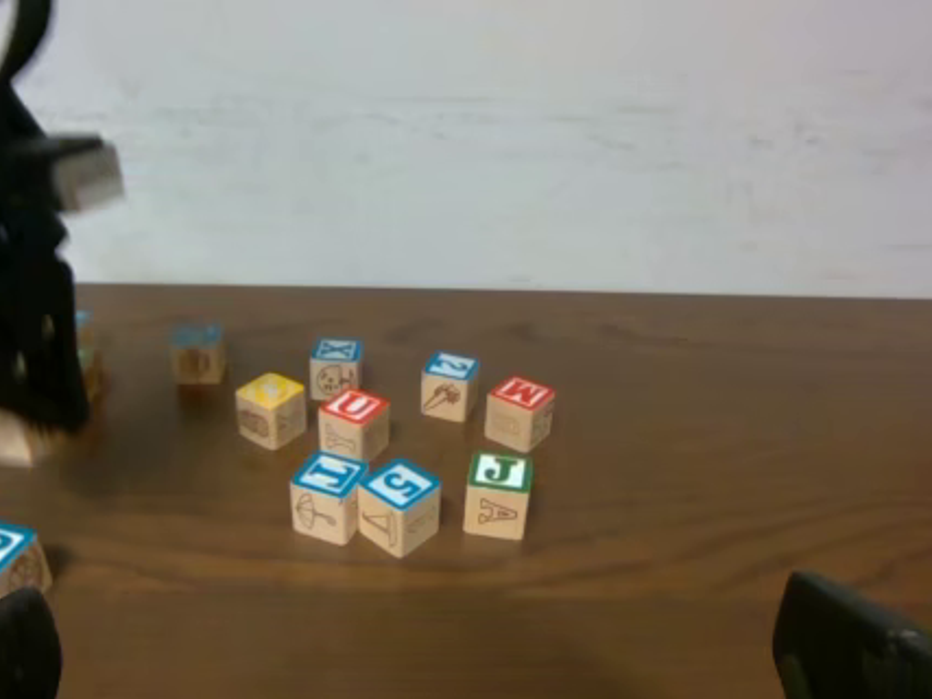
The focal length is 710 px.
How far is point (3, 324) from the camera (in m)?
0.244
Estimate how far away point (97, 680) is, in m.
0.281
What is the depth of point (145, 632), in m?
0.303
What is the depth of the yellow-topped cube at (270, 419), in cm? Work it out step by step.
Real span ≈ 4.4 cm
Edges: (270, 374), (270, 448)
Apparent span = 448 - 374 = 74 px
Depth = focal length * real span / apparent span = 710 * 4.4 / 74 = 42.2 cm
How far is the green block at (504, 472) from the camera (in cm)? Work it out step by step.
Real span ≈ 3.0 cm
Edges: (471, 469), (532, 475)
Apparent span = sqrt((532 - 471)^2 + (475 - 469)^2) = 61 px
Depth = focal length * real span / apparent span = 710 * 3.0 / 61 = 34.9 cm
